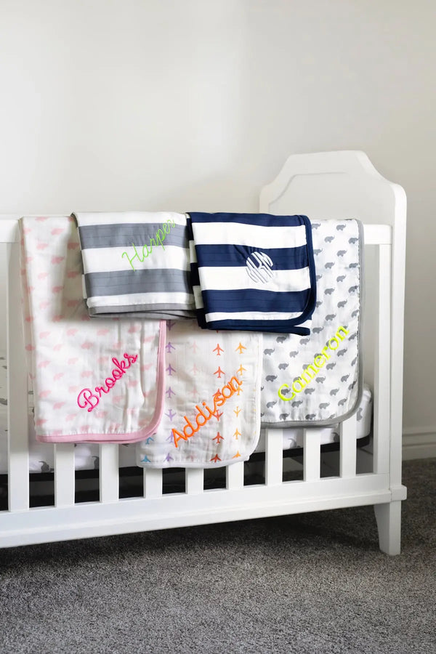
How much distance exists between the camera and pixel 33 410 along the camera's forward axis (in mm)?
1257

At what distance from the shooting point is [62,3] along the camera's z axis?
6.22 ft

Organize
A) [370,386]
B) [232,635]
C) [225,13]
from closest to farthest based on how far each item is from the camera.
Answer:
[232,635] < [370,386] < [225,13]

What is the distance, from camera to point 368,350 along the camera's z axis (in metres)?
1.68

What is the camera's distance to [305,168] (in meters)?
1.88

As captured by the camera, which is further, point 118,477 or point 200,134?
point 200,134

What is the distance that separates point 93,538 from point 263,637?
0.55 metres

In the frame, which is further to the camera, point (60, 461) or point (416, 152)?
point (416, 152)

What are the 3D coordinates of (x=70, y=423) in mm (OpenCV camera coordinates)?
(-253, 165, 1235)

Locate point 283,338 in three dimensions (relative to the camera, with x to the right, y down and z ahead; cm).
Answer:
(13, 2, 138)

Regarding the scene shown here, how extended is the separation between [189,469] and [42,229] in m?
0.52

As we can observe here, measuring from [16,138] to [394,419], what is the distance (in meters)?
1.20

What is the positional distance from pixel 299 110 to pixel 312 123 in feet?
0.19

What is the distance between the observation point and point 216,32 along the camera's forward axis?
203 centimetres

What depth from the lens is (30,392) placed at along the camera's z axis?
4.63ft

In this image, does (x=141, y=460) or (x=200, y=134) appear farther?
(x=200, y=134)

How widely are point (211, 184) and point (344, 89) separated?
0.50 metres

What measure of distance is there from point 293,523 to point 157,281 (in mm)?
746

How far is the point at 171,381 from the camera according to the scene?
1305 millimetres

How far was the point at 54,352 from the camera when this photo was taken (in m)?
1.22

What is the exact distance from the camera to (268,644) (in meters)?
1.15

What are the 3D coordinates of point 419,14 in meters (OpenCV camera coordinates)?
(0.61, -0.94, 2.16)

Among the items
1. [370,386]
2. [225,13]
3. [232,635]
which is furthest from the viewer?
[225,13]
